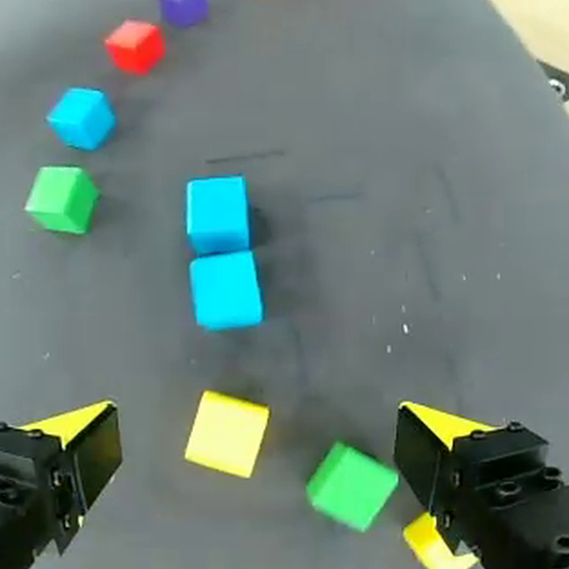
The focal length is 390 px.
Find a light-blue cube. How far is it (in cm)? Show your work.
Location: (226, 288)
Endpoints: (221, 254), (231, 328)
Apparent size = √((231 - 221)² + (328 - 254)²) = 75 px
True size ≈ 3.5 cm
Depth = focal length · true size / apparent size = 390 · 3.5 / 75 = 18.2 cm
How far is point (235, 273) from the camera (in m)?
0.177
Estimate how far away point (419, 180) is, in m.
0.229
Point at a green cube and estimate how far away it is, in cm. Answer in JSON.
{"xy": [351, 486], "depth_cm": 14.8}
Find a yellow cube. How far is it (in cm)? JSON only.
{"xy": [226, 440], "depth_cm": 15.4}
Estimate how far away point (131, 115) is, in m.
0.244
